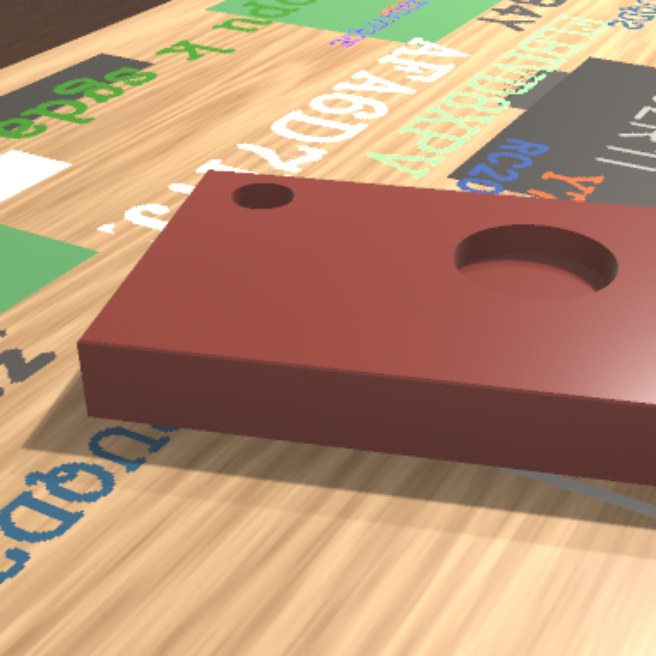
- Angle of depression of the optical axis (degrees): 31
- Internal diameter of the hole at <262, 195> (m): 0.016
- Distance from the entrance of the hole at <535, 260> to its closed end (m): 0.008
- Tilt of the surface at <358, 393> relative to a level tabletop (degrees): 90
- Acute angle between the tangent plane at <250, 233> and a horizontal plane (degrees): 0
